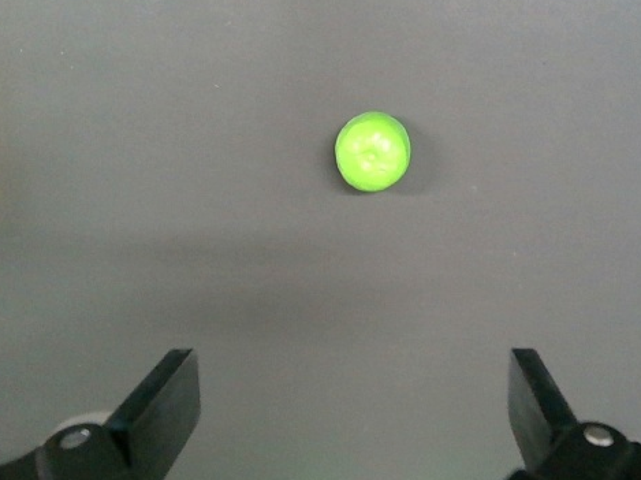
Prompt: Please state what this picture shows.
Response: The picture shows a shiny, round, bright green object resembling an apple on a plain grey surface, with two dark gripper fingers at the lower edge.

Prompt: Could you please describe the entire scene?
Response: A plain grey surface with faint shadows and a few small specks fills the view. A glossy, bright green, rounded object that looks like an apple rests in the upper part of the scene. Two black gripper fingers with metallic fasteners reach in from the lower left and lower right corners, and part of a pale rounded object is visible behind the left one.

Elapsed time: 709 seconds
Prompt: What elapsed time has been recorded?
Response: 709 seconds

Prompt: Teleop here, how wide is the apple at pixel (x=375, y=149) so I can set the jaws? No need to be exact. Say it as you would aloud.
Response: Seven centimetres

